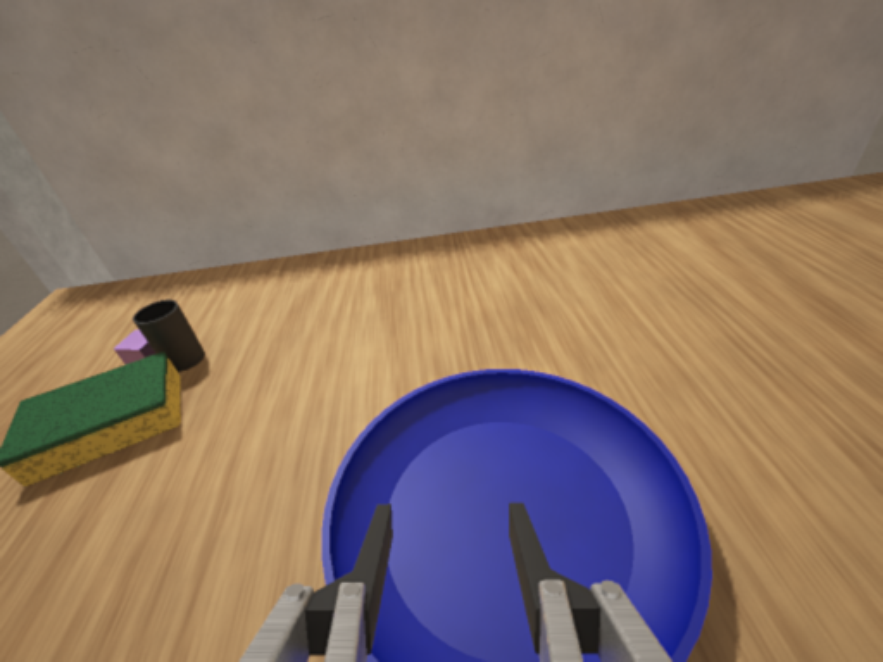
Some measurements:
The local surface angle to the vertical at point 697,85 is 0°.
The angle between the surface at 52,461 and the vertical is 1°.
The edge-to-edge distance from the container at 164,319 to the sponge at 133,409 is 0.2 inches.
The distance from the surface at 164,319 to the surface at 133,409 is 3.3 inches.
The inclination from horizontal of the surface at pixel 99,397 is 0°.
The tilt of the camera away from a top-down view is 52°.
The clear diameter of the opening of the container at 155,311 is 1.3 inches.
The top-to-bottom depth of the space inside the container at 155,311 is 2.2 inches.
